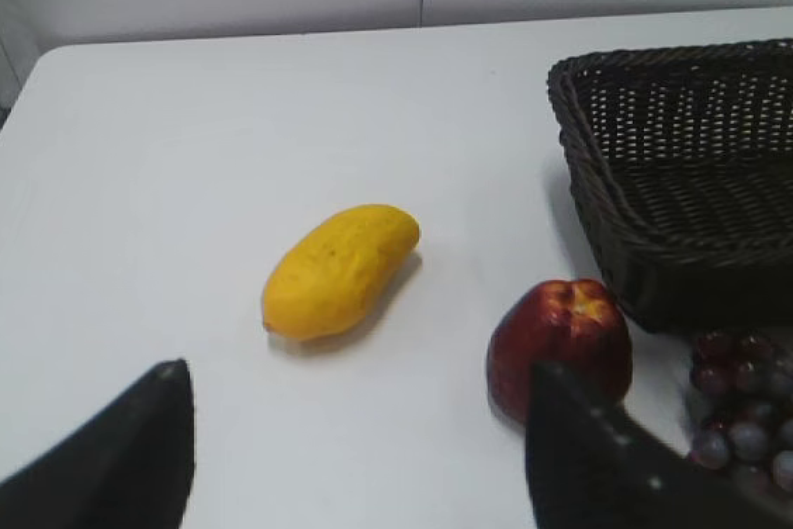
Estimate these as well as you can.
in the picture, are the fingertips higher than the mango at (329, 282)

No

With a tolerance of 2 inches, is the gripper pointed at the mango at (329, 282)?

No

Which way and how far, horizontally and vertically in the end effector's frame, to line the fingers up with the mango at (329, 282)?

Left 0.5 inches, down 4.2 inches

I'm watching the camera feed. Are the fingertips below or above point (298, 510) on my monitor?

Above

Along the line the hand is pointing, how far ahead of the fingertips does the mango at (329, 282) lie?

10.9 inches

